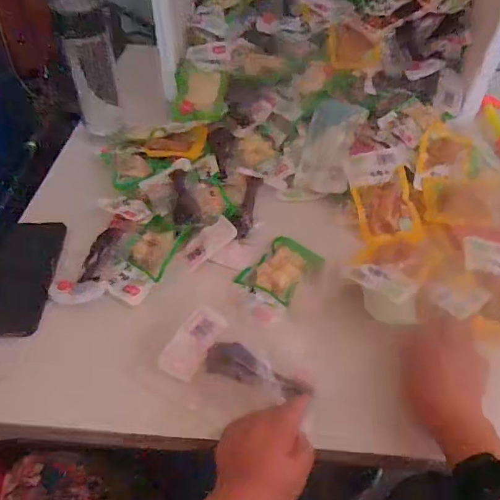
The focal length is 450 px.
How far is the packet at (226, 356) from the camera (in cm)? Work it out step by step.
Edge pixels: (198, 308), (308, 394)
True size ≈ 14.1 cm
Size in the image = sqrt((308 - 198)^2 + (394 - 308)^2) = 140 px
Depth = focal length * true size / size in the image = 450 * 14.1 / 140 = 45.3 cm
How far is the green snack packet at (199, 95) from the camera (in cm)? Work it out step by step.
Edge pixels: (188, 61), (188, 122)
True size ≈ 9.7 cm
Size in the image = 122 - 61 = 61 px
Depth = focal length * true size / size in the image = 450 * 9.7 / 61 = 71.6 cm
